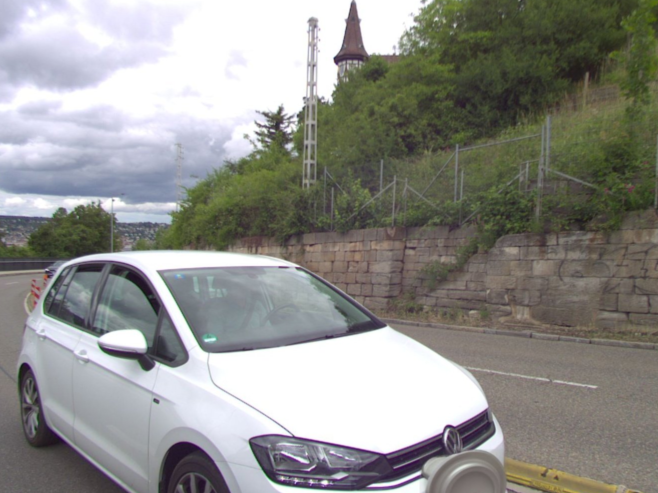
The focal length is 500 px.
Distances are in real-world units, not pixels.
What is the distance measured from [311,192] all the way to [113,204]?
6537 cm

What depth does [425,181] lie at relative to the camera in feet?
52.0

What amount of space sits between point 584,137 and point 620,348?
6.25 metres

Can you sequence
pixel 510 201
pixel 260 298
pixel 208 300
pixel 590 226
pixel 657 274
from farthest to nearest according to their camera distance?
pixel 510 201 → pixel 590 226 → pixel 657 274 → pixel 208 300 → pixel 260 298

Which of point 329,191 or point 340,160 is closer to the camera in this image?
point 329,191

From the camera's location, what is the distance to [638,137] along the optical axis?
376 inches

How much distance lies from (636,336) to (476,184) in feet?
19.4

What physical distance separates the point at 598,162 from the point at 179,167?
2945cm

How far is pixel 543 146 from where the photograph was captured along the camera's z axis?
13502mm

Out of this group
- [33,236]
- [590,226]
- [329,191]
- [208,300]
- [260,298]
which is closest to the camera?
[260,298]

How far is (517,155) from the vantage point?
14.0 m

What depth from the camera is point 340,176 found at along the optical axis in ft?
54.0

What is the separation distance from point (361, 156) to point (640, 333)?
34.6 feet

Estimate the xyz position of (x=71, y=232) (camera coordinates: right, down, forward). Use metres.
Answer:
(-35.45, -1.93, 70.45)

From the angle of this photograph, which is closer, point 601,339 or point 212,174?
point 601,339

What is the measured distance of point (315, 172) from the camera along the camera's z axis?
55.3 feet

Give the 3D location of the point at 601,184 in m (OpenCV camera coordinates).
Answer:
(5.50, -1.22, 9.86)

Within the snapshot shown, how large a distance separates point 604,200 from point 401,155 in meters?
9.87

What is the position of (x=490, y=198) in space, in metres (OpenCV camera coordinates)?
(3.83, -1.12, 11.65)

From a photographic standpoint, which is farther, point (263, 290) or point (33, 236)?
point (33, 236)

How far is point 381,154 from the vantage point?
1747 cm

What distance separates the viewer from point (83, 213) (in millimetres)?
72831

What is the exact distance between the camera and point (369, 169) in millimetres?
17401
